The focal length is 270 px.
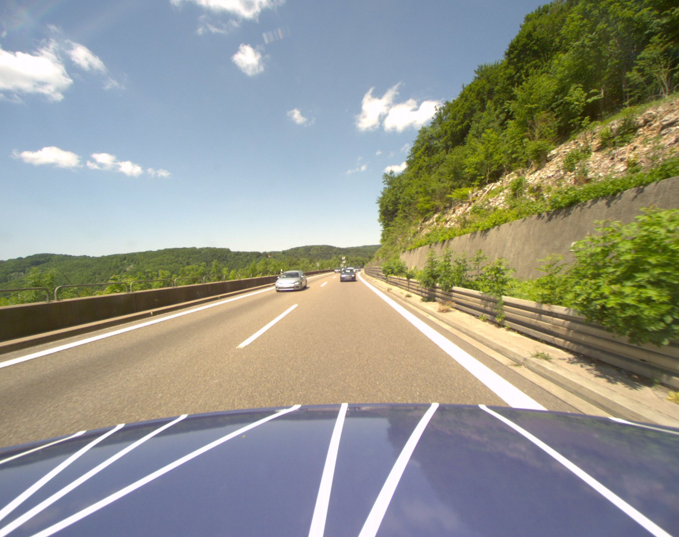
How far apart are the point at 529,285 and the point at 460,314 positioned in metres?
1.96

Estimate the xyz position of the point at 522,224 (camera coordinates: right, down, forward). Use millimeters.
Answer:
(5733, -1367, 8236)

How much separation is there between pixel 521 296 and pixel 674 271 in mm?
3810

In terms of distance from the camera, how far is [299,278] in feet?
64.1

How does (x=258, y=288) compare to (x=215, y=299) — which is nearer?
(x=215, y=299)

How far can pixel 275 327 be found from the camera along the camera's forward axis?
7.77 m

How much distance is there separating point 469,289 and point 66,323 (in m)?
11.6

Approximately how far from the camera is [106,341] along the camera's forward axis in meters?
6.97

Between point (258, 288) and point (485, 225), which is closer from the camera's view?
point (485, 225)

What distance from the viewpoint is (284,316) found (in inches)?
370

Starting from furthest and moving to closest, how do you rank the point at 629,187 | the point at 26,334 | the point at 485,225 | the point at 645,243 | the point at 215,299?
1. the point at 215,299
2. the point at 485,225
3. the point at 26,334
4. the point at 629,187
5. the point at 645,243

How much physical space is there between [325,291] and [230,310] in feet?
26.0

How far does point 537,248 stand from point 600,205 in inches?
72.0

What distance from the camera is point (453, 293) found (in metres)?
8.00

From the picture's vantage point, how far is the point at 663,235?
261 centimetres

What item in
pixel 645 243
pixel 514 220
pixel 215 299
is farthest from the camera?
pixel 215 299

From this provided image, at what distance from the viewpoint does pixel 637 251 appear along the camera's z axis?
2.89 m

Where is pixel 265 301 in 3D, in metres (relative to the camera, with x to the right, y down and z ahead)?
(-3.85, 1.73, 14.05)

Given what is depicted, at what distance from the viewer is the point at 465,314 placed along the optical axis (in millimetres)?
7154

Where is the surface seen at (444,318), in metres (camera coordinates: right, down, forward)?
(3.00, 1.42, 7.51)

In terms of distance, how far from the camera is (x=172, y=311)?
10.8 metres

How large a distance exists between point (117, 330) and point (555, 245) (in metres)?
12.5

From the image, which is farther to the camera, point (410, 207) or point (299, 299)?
point (410, 207)
